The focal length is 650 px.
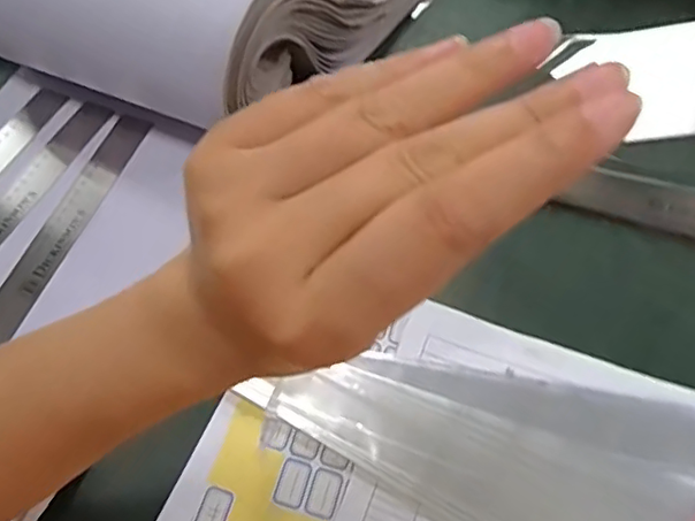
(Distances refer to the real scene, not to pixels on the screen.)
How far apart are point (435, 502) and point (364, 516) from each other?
4.7 cm

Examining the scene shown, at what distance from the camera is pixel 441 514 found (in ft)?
1.37

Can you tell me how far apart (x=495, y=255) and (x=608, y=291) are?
87mm

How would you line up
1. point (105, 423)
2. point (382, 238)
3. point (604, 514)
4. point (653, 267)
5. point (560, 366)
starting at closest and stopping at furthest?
1. point (382, 238)
2. point (105, 423)
3. point (604, 514)
4. point (560, 366)
5. point (653, 267)

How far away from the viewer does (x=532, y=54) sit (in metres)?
0.17

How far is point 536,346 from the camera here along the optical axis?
48.4cm

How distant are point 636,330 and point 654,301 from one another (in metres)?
0.03

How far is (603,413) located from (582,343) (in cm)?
6.1

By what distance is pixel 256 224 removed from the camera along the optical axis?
6.01 inches

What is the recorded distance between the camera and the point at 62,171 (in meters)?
0.53

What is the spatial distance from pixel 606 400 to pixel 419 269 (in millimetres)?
369

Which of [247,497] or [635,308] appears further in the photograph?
[635,308]

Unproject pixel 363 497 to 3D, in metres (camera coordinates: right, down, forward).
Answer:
(0.010, 0.154, 0.422)

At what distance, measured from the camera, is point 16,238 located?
19.30 inches

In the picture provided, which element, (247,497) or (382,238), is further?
(247,497)

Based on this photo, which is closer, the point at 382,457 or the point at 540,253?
the point at 382,457

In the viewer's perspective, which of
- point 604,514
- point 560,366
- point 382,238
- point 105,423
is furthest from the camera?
point 560,366

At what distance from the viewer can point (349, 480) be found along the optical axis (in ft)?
1.40

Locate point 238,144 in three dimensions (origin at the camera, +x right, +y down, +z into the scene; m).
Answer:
(-0.028, -0.029, 0.166)

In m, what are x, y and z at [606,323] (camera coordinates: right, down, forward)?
(0.191, 0.048, 0.506)

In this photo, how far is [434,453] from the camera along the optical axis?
43.0 cm

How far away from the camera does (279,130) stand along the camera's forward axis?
0.537 ft
